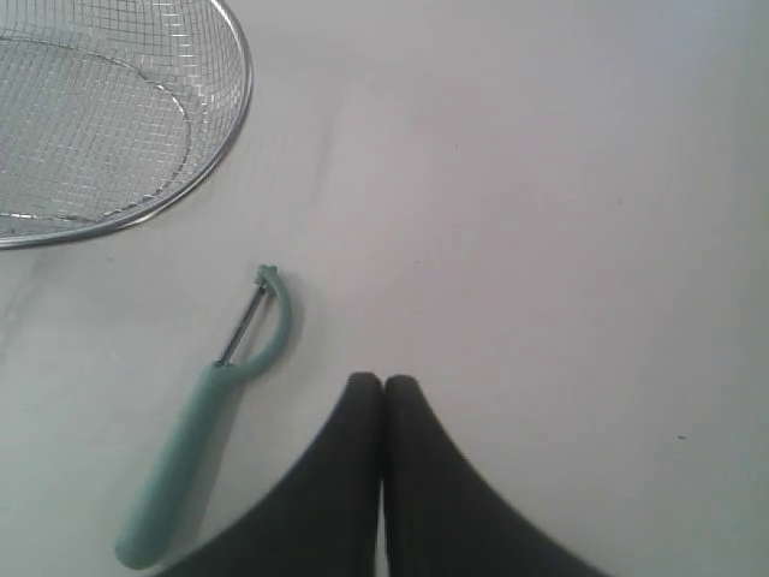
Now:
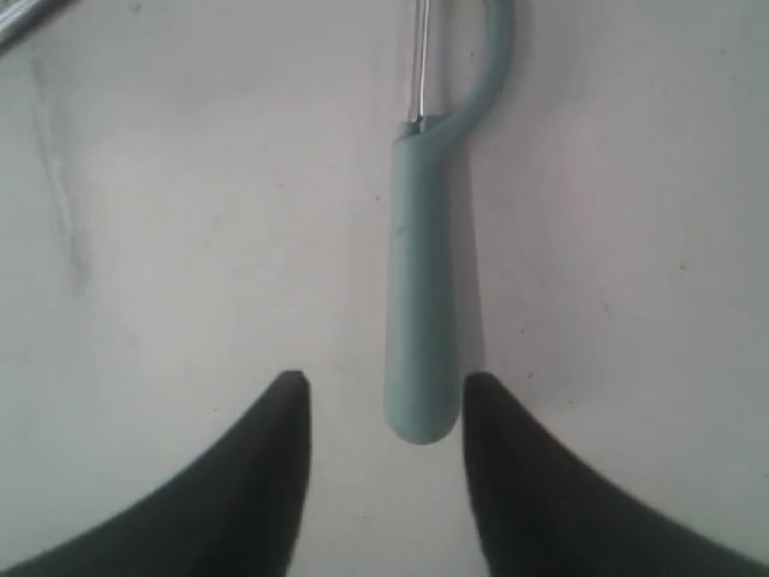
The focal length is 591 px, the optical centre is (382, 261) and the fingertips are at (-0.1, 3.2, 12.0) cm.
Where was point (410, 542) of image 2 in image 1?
out of view
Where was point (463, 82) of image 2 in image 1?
[256, 351]
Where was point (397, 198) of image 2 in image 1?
[192, 396]
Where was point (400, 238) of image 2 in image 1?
[182, 417]
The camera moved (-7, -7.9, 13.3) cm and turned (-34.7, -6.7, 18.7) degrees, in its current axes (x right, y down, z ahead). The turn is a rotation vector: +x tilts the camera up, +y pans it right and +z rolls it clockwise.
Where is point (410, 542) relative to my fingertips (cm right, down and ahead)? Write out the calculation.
Same point in image 1: out of view, so can't triangulate
Depth ≈ 21.4 cm
Right of the camera = (x − centre x) × depth ÷ focal length = (410 − 382) × 21.4 ÷ 591 = 1.0 cm
Down from the camera = (y − centre y) × depth ÷ focal length = (542 − 261) × 21.4 ÷ 591 = 10.2 cm
From the fingertips = (right, down, depth) − fingertips = (1.0, 10.2, 21.4) − (-0.1, 3.2, 12.0) = (1.1, 7.0, 9.4) cm
Between the fingers? no
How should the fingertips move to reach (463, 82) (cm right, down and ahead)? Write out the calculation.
Same point in image 1: (256, 351)
Lens distortion: small
Corrected for the turn = (256, 351) rotated by (34.7, 6.7, -18.7) degrees = (296, 9)
Shift in x = 296 − 463 = -167 px
Pixels from centre = 296 − 382 = -86 px
Depth = (focal length × move right − pixels from centre × move ahead) ÷ shift = (591 × (-7) − (-86) × 13.3) ÷ (-167) = (-4137 − (-1143.8)) ÷ (-167) = -2993.2 ÷ (-167) = 17.9 cm
Right of the camera = (x − centre x) × depth ÷ focal length = (463 − 382) × 17.9 ÷ 591 = 2.5 cm
Down from the camera = (y − centre y) × depth ÷ focal length = (82 − 261) × 17.9 ÷ 591 = -5.4 cm
From the fingertips = (right, down, depth) − fingertips = (2.5, -5.4, 17.9) − (-0.1, 3.2, 12.0) = (2.6, -8.6, 5.9) cm
Between the fingers? no
